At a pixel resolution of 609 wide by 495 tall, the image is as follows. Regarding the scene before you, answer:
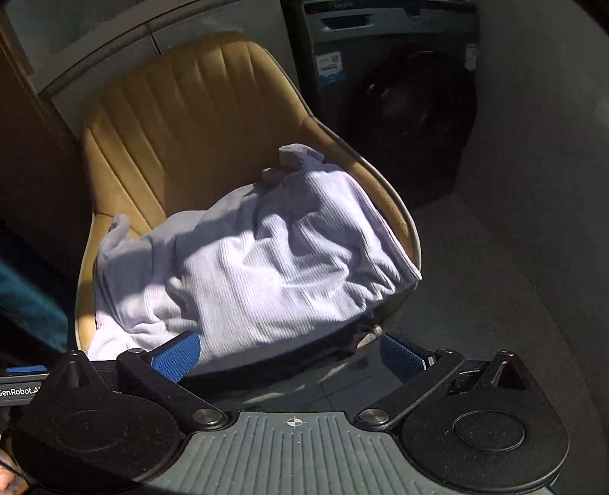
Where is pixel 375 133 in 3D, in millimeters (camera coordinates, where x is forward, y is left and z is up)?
(664, -223, 359)

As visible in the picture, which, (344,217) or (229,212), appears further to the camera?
(229,212)

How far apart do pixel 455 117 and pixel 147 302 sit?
0.930 metres

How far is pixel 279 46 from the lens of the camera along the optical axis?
0.482 meters

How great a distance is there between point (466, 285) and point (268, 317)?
0.836 m

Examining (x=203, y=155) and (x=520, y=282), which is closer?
(x=203, y=155)

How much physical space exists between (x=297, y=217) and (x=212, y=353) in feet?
0.721

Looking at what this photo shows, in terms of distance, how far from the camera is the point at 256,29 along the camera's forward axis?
1.425 feet

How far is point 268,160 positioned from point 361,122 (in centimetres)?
27.2

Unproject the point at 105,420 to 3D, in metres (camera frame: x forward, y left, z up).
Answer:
(0.050, 0.043, -0.035)

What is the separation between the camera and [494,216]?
87.8 centimetres

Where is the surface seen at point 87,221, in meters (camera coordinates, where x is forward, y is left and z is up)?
(0.580, 0.507, 0.125)

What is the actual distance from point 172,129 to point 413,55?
1.892 feet

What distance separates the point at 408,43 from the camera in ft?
1.538

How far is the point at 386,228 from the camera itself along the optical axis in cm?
36.0

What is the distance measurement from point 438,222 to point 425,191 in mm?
140

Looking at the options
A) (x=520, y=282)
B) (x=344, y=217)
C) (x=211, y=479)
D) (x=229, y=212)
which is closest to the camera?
(x=211, y=479)

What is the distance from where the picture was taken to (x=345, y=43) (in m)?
0.459

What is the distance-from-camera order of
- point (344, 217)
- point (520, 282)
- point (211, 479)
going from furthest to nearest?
point (520, 282), point (344, 217), point (211, 479)

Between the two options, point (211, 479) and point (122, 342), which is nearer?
point (211, 479)

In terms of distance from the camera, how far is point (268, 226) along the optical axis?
1.358ft

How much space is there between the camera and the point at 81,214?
0.559 meters

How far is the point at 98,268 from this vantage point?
16.30 inches
